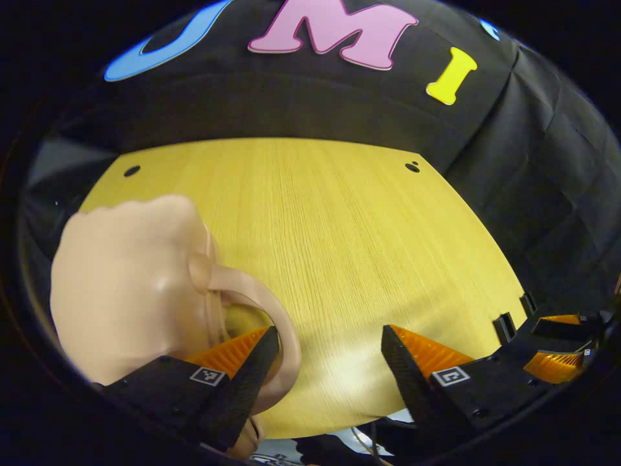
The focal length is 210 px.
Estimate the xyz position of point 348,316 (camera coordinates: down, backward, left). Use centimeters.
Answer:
(13.9, -28.0, -5.3)

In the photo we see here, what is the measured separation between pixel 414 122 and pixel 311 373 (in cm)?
78.7

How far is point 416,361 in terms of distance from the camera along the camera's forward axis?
81 mm

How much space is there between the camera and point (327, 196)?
1.476ft

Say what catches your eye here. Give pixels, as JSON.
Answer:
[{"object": "pale pink suitcase", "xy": [125, 284]}]

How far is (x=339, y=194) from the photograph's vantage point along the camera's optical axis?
1.507 ft

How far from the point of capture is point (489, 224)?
0.680 m

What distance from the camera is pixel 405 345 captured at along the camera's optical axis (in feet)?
0.332

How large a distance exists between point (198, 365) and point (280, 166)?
496 mm

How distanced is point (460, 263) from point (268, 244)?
410 millimetres

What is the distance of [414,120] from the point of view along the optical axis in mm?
537

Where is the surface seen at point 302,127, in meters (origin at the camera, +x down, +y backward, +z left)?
(-0.351, -0.543, 0.033)

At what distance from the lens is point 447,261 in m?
0.379

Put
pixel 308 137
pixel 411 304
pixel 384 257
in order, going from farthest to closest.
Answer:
pixel 308 137
pixel 384 257
pixel 411 304

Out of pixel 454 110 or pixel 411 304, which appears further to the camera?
pixel 454 110

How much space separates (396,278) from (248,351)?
29.8 cm

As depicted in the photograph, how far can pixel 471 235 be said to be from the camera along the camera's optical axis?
45.0 centimetres

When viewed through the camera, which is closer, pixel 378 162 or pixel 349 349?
pixel 349 349
